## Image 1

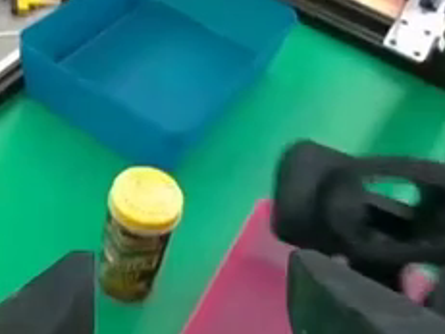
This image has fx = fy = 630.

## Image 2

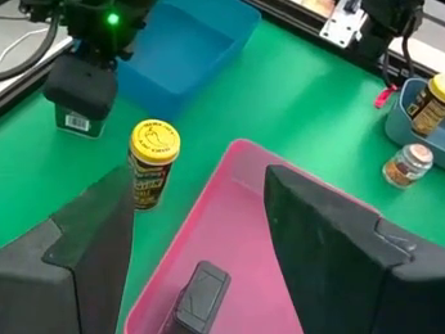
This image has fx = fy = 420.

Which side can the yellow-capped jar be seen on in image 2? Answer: Left
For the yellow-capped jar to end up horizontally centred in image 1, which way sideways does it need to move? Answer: Right
